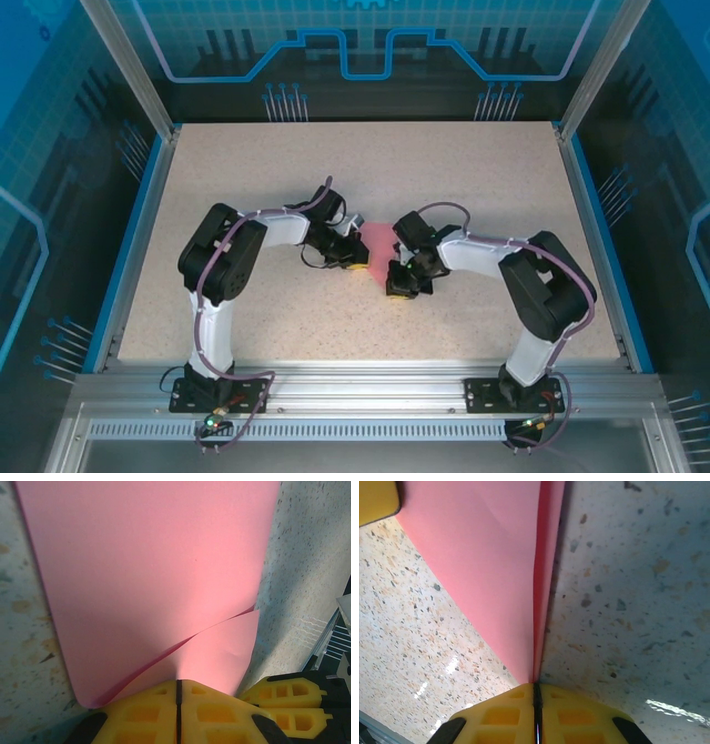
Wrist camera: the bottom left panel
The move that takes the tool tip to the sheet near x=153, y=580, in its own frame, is 0.3 inches left, 2.0 inches up and 0.2 inches back.
